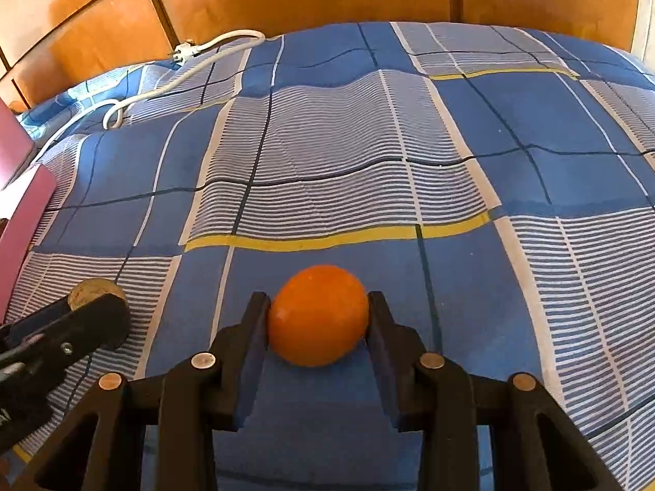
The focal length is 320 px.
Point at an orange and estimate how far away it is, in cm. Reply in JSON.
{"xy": [318, 315], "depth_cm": 10.0}
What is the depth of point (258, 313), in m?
0.104
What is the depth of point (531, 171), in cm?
15.1
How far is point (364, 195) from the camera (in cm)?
16.5
